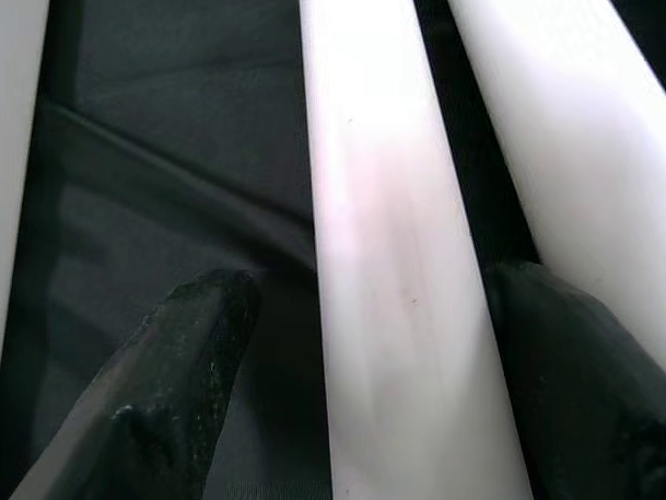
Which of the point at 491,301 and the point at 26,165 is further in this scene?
the point at 26,165

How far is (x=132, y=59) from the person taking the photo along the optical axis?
5.61 inches

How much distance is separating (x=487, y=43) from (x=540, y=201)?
4.3 cm

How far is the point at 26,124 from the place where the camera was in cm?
13.1

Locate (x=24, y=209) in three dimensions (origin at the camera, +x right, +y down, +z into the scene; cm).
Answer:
(-8.8, -1.2, 12.5)

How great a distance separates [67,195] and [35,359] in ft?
0.15

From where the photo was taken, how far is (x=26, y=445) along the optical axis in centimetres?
10.5

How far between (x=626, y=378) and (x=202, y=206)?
0.343ft

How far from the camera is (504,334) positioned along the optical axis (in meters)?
0.09

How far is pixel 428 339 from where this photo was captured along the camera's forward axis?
0.08 meters

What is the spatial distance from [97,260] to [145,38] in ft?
0.25

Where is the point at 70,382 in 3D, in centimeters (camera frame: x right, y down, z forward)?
(-6.6, 3.3, 11.0)

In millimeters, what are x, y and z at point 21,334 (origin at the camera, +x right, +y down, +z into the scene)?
(-80, 22, 113)

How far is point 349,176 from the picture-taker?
0.09 meters

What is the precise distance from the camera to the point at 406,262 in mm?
84

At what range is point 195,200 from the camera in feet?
0.41

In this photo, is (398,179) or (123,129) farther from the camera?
(123,129)

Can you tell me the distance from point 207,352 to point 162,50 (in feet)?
0.39

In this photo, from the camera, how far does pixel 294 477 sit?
9.5cm

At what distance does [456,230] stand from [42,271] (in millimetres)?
108

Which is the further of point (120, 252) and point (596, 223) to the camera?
point (120, 252)
